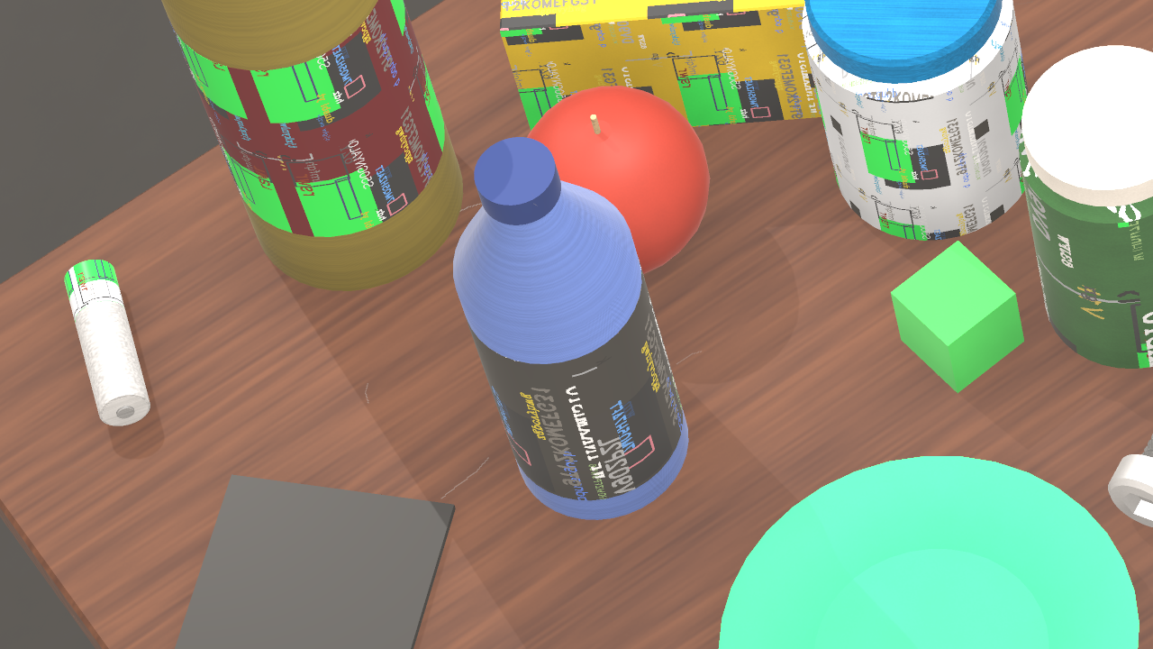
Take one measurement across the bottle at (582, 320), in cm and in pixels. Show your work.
Real size ≈ 6.7 cm
Edge pixels: (480, 355), (650, 298)
Size in the image = sqrt((650 - 480)^2 + (355 - 298)^2) = 179 px
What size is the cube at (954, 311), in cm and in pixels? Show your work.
Real size ≈ 4.8 cm
Edge pixels: (920, 268), (995, 363)
Size in the image = sqrt((995 - 920)^2 + (363 - 268)^2) = 121 px
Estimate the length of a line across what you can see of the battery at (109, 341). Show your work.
Real size ≈ 2.1 cm
Edge pixels: (82, 349), (132, 336)
Size in the image = sqrt((132 - 82)^2 + (349 - 336)^2) = 52 px
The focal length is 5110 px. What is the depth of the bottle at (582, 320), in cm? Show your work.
Distance from the camera = focal length * real size / size in the image = 5110 * 6.7 / 179 = 191.3 cm
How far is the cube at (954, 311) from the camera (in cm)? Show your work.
Distance from the camera = focal length * real size / size in the image = 5110 * 4.8 / 121 = 202.7 cm
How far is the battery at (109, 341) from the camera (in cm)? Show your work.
Distance from the camera = focal length * real size / size in the image = 5110 * 2.1 / 52 = 206.4 cm
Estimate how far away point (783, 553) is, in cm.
195.8
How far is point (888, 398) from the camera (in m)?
2.004
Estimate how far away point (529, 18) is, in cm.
203.7
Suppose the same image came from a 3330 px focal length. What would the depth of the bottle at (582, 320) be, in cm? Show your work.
Distance from the camera = focal length * real size / size in the image = 3330 * 6.7 / 179 = 124.6 cm
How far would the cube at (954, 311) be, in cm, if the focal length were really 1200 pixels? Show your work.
Distance from the camera = focal length * real size / size in the image = 1200 * 4.8 / 121 = 47.6 cm
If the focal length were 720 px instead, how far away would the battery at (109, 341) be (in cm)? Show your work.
Distance from the camera = focal length * real size / size in the image = 720 * 2.1 / 52 = 29.1 cm
